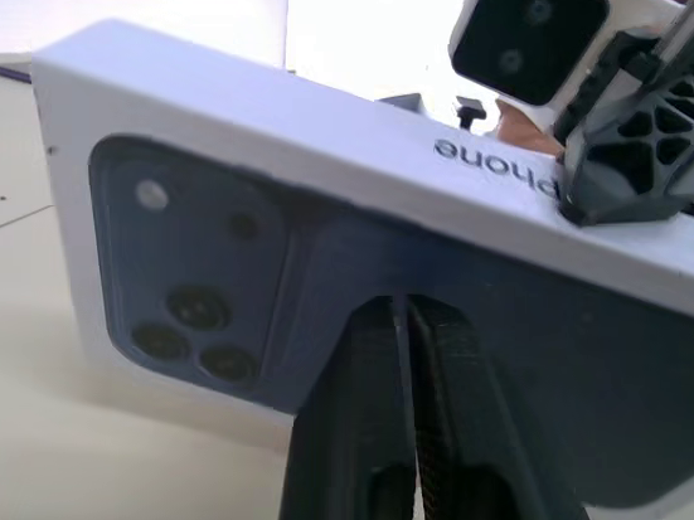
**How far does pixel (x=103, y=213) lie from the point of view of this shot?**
10.2 centimeters

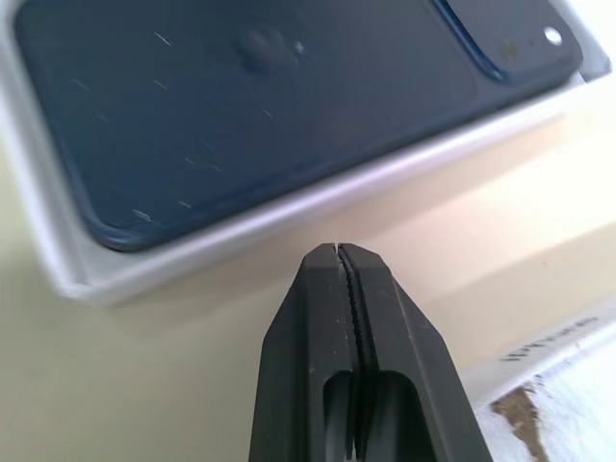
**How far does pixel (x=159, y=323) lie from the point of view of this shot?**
9.6 centimeters

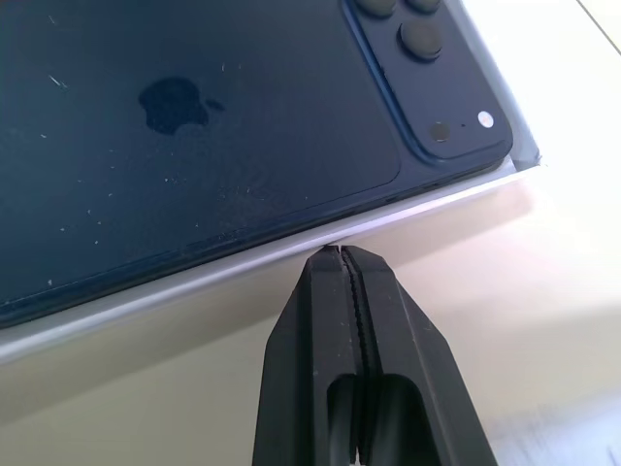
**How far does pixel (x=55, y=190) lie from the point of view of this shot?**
8.3 centimeters

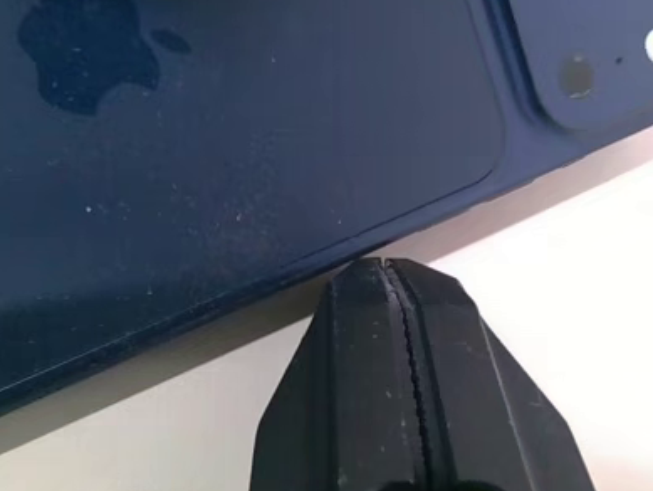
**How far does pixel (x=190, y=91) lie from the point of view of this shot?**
8.5 centimeters

